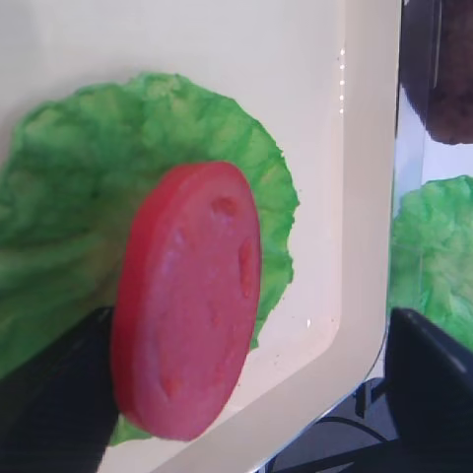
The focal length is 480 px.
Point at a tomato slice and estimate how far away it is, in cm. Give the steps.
Location: (188, 297)
Opposite edges: (160, 436), (215, 162)
Size in pixels = √((215 − 160)² + (436 − 162)²) = 279 px
True size ≈ 6.8 cm
Distance = focal length × true size / size in pixels = 480 × 6.8 / 279 = 11.7 cm
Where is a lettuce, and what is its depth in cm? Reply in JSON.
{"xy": [66, 227], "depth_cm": 13.5}
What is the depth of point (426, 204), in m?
0.28
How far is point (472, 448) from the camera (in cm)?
7.9
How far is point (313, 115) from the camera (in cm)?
22.4
